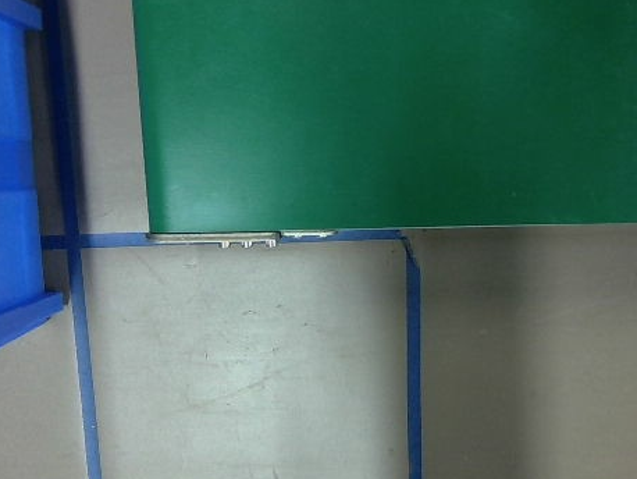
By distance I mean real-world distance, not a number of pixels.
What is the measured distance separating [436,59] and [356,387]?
0.770ft

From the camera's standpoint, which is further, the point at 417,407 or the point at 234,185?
the point at 417,407

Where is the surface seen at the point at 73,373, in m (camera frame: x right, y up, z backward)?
(-0.179, -0.098, -0.477)

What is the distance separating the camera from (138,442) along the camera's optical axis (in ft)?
1.577

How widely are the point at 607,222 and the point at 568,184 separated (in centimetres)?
3.2

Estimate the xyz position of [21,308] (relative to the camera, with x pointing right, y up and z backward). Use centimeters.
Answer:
(-18.8, -4.4, -41.8)

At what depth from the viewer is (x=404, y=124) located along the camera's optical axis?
0.377m

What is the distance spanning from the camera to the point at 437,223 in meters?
0.378

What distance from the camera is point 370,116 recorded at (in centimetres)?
37.7

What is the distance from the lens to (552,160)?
37.3cm

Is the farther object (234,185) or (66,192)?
(66,192)

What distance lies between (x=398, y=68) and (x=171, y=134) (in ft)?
0.448

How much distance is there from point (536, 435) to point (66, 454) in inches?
13.80

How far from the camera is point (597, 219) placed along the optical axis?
14.67 inches

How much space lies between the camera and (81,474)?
0.486 metres

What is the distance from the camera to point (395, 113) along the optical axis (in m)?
0.376

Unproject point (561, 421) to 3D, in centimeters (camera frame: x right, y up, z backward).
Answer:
(17.9, -13.4, -46.0)

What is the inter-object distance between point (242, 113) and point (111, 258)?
0.158m

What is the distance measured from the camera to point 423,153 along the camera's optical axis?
37.7 centimetres
